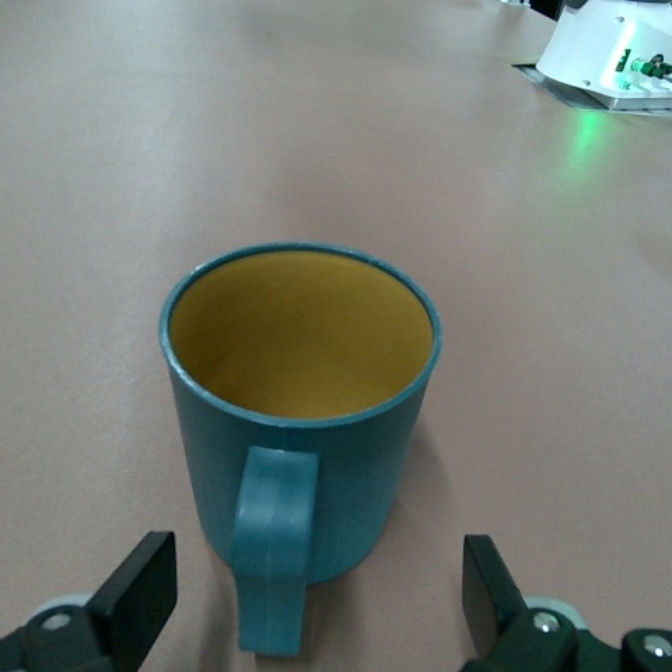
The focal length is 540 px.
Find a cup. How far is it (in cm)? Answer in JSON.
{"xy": [301, 346], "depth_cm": 21.1}
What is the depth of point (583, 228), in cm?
43.4
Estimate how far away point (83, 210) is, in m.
0.369
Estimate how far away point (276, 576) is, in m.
0.126
